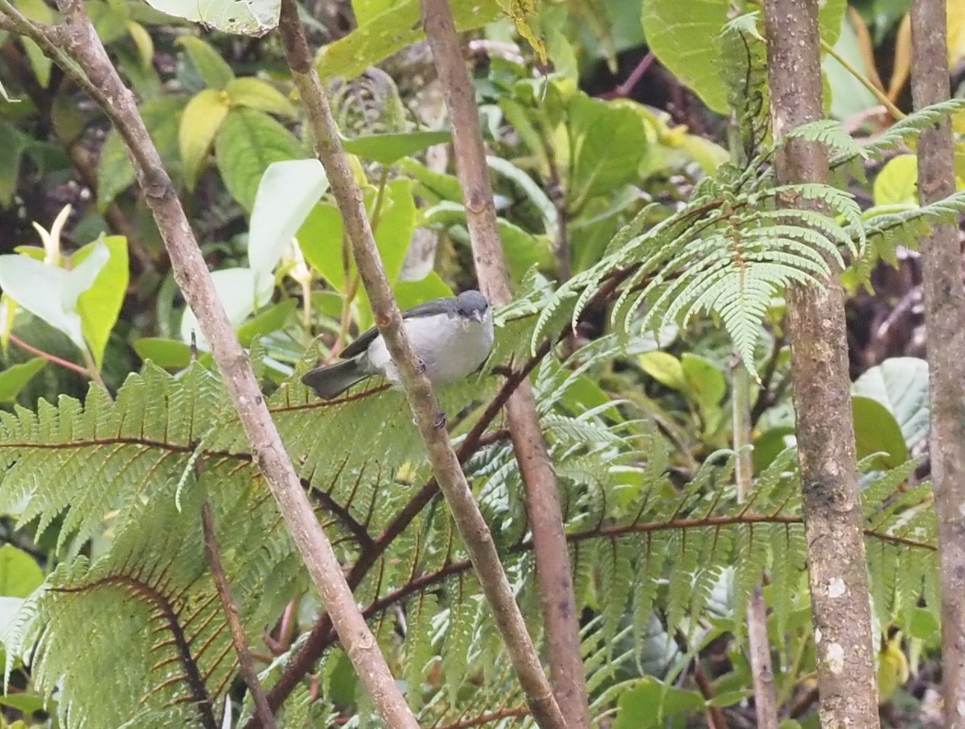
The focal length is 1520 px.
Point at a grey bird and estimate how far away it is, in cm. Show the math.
Location: (431, 343)
Edge pixels: (305, 383), (491, 319)
Span in the image = √((491 − 305)² + (383 − 319)²) = 197 px
Physical span ≈ 12.5 cm
Distance = focal length × physical span ÷ span in the image = 1520 × 12.5 ÷ 197 = 96.4 cm
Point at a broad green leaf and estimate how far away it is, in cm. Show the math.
Location: (103, 295)
Edge pixels: (97, 368), (112, 236)
Span in the image = √((112 − 97)² + (368 − 236)²) = 133 px
Physical span ≈ 8.7 cm
Distance = focal length × physical span ÷ span in the image = 1520 × 8.7 ÷ 133 = 99.4 cm
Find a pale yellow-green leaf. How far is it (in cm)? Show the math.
Location: (199, 130)
Edge pixels: (187, 187), (213, 88)
Span in the image = √((213 − 187)² + (187 − 88)²) = 102 px
Physical span ≈ 9.4 cm
Distance = focal length × physical span ÷ span in the image = 1520 × 9.4 ÷ 102 = 140.1 cm
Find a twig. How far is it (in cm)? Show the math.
Location: (49, 356)
Edge pixels: (10, 338), (90, 375)
Span in the image = √((90 − 10)² + (375 − 338)²) = 88 px
Physical span ≈ 6.0 cm
Distance = focal length × physical span ÷ span in the image = 1520 × 6.0 ÷ 88 = 103.6 cm
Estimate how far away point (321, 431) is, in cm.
82.2
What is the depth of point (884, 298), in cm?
167.8
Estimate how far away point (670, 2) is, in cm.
89.9
